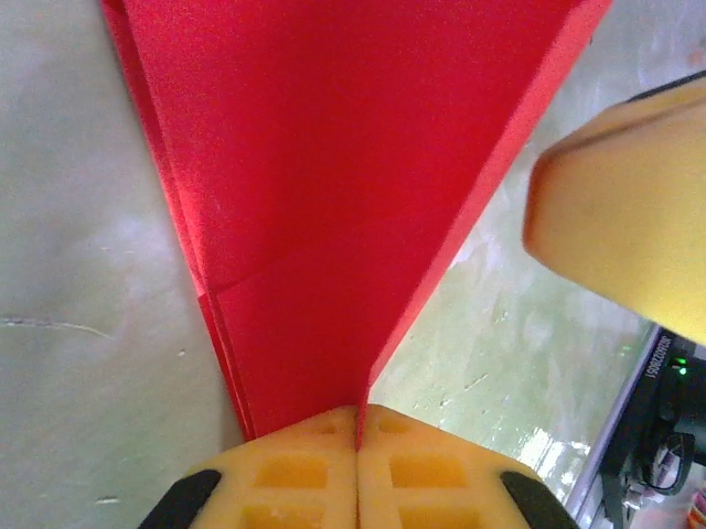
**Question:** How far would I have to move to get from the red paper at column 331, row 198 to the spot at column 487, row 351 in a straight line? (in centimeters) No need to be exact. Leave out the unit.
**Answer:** 9

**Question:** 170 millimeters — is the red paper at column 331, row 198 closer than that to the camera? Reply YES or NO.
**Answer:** YES

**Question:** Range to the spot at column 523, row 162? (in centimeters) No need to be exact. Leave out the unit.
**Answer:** 14

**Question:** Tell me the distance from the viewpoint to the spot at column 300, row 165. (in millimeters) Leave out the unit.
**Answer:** 70

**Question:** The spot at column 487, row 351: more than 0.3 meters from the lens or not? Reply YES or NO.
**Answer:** NO

